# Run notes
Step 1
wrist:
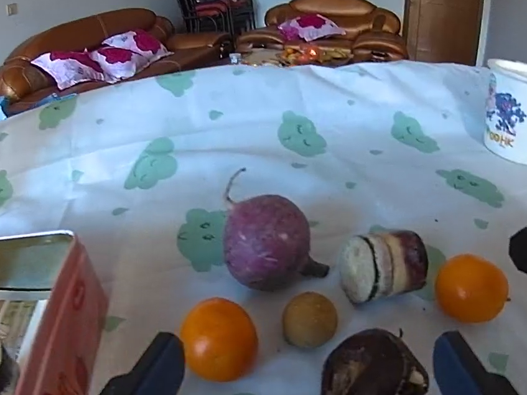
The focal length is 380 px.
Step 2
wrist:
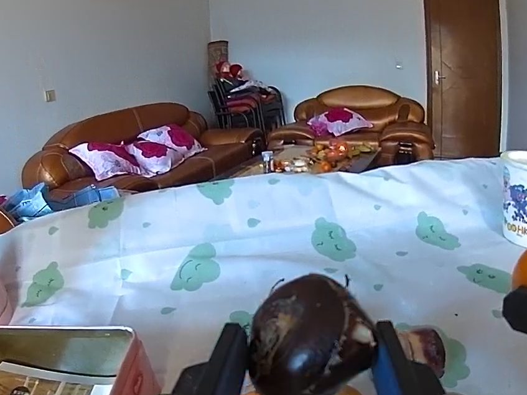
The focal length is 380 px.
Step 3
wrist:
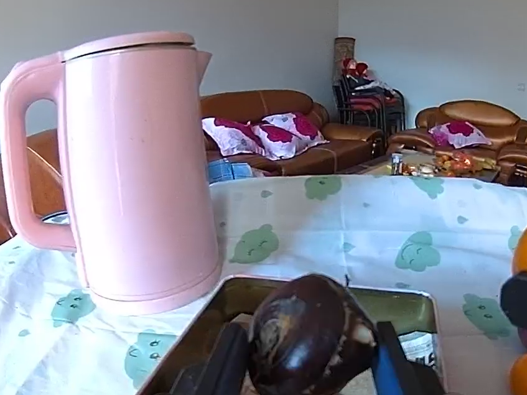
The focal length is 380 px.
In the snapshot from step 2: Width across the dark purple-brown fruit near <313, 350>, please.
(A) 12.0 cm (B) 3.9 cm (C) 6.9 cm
(B) 3.9 cm
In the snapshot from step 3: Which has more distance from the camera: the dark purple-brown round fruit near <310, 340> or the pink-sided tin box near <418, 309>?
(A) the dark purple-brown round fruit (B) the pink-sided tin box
(B) the pink-sided tin box
